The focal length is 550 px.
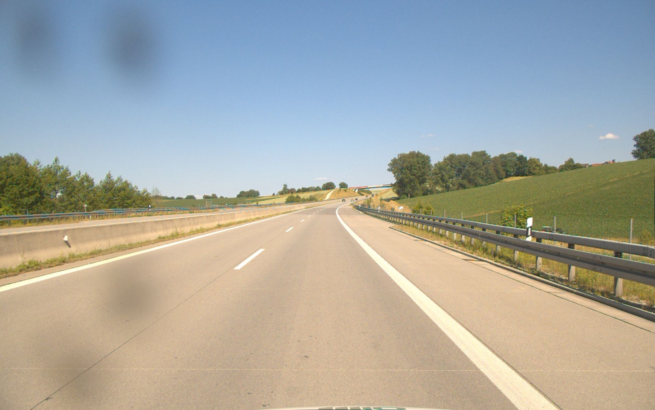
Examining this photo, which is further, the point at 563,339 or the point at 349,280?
the point at 349,280

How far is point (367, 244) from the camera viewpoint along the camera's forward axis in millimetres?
21401

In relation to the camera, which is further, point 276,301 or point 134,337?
point 276,301

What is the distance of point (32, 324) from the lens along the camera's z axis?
6.90 meters

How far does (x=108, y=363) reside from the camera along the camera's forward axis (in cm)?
534

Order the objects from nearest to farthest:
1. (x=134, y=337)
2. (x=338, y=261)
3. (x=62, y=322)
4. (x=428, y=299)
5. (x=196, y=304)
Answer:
1. (x=134, y=337)
2. (x=62, y=322)
3. (x=196, y=304)
4. (x=428, y=299)
5. (x=338, y=261)

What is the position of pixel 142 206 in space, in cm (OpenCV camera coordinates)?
(-2549, 60, 7364)

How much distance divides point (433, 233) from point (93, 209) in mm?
44818

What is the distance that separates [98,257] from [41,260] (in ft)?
8.01

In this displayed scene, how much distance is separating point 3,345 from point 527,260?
1251cm

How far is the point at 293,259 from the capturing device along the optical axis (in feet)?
50.5

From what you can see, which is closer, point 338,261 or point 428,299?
point 428,299

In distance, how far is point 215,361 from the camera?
545cm

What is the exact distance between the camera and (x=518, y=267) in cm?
1379

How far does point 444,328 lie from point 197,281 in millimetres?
5734

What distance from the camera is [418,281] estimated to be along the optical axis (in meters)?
11.2

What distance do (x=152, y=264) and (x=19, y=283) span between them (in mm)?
3589

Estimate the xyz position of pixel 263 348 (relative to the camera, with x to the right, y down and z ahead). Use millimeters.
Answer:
(-726, 1474, 5809)

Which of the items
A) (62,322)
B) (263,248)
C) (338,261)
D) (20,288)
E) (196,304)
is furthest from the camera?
(263,248)

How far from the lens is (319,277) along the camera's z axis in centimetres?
1162

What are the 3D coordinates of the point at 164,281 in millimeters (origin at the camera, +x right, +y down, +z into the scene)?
(-3287, 1487, 10765)

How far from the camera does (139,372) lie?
5046 mm

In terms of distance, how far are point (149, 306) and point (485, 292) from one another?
5703 mm
